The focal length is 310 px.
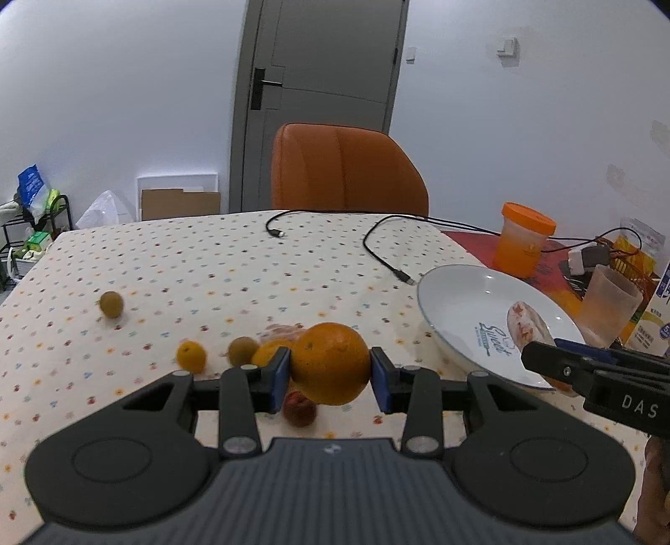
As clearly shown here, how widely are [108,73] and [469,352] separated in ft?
6.09

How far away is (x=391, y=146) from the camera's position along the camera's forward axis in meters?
0.77

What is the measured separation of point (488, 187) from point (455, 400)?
1166mm

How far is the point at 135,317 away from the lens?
25.8 cm

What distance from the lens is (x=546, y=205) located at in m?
0.80

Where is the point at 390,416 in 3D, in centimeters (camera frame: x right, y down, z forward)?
(4.3, 10.0, 20.9)

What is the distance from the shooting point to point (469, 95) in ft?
3.39

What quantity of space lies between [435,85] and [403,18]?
0.60 metres

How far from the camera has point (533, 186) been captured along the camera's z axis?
2.735 ft

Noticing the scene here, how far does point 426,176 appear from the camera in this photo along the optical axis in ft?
4.59

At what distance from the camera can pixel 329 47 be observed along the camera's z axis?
1.32 m

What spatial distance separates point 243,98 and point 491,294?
151.8cm

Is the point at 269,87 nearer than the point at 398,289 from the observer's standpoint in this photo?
No

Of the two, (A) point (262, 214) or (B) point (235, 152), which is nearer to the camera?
(A) point (262, 214)

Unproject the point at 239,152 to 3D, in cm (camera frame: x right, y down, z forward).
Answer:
(-48.4, -66.7, 149.1)

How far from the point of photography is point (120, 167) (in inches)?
51.30

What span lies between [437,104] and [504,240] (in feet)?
3.61

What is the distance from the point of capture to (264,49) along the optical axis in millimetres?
1239

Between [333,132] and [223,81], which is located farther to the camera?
[223,81]

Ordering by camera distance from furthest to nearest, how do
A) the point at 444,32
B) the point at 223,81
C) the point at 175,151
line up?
the point at 175,151 > the point at 223,81 > the point at 444,32

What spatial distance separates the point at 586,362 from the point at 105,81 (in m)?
1.91

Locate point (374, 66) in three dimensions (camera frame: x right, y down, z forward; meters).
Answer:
(0.242, -1.199, 1.441)

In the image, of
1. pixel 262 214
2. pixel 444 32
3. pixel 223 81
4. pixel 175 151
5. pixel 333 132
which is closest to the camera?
pixel 262 214
